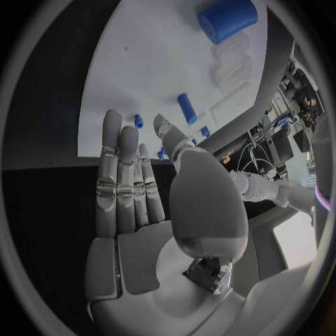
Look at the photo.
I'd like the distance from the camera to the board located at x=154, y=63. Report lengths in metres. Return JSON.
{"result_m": 0.078}
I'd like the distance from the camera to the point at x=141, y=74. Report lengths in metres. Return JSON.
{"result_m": 0.084}
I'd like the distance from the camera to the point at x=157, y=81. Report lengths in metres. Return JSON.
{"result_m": 0.099}
